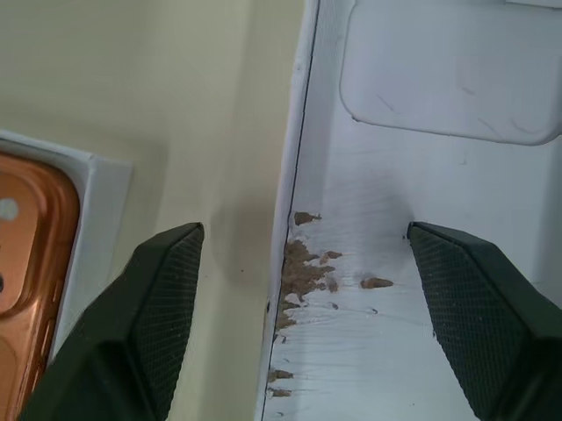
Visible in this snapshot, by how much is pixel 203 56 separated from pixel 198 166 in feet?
0.116

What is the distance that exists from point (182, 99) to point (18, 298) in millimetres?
72

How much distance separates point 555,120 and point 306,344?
99 millimetres

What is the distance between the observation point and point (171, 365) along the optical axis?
0.234ft

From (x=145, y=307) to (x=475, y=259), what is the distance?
0.066 m

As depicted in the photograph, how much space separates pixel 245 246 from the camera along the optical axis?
113 mm

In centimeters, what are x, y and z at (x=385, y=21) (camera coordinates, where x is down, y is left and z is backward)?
(-5.5, -3.2, -10.0)

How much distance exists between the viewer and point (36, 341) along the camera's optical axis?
0.089 meters

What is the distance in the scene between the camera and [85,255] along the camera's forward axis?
0.093m

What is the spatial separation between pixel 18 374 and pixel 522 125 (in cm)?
15.6

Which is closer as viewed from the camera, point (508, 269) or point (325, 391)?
point (508, 269)

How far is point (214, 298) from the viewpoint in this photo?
113 millimetres

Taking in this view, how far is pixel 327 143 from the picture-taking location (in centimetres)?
10.2

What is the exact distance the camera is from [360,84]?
0.330ft

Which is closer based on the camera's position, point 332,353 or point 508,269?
point 508,269

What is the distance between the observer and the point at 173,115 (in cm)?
11.0

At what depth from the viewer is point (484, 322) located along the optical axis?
2.65 inches

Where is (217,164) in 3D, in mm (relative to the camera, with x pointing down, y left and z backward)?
(-15, 19, -111)

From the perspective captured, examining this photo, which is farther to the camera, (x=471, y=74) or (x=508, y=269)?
(x=471, y=74)

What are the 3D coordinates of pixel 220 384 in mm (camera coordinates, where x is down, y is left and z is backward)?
(58, 19, -115)

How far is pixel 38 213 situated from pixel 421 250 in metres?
0.100
